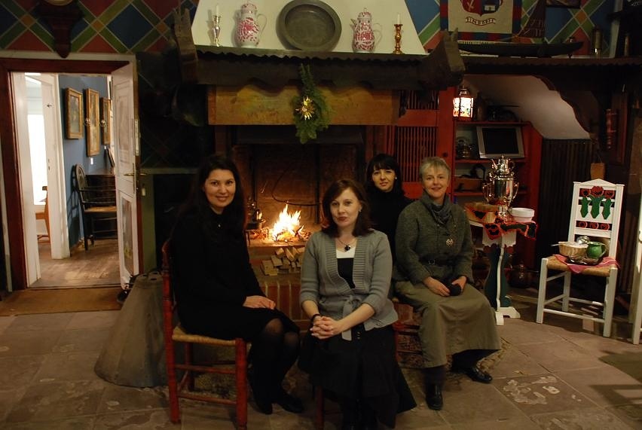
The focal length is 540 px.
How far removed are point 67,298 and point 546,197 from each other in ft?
13.3

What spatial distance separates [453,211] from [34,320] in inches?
112

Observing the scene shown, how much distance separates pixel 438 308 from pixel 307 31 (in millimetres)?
1869

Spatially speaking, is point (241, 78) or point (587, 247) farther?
point (587, 247)

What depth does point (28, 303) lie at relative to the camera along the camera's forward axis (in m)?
3.99

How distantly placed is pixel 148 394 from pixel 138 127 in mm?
1892

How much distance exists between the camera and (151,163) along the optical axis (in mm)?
4070

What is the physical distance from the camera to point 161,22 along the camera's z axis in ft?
12.9

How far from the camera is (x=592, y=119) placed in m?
4.04

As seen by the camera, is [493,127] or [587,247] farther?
[493,127]

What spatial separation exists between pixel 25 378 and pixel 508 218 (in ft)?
9.97

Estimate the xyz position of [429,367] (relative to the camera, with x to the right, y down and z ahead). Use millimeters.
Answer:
(494, 696, 2465)

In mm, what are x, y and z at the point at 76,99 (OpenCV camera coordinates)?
(-2670, -1259, 5887)

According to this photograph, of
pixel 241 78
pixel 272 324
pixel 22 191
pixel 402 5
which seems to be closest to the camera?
pixel 272 324

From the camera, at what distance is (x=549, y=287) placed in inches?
173

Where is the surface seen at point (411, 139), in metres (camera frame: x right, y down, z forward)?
(0.75, -0.62, 4.46)

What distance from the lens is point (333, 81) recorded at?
3037 millimetres

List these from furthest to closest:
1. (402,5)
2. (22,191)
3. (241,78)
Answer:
(22,191), (402,5), (241,78)

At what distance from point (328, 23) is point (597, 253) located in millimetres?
2241

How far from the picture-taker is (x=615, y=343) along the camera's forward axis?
3.29 metres

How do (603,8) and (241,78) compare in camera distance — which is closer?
(241,78)

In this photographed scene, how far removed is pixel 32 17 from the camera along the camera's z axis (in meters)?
3.84

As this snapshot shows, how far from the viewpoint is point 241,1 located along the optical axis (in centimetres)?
328
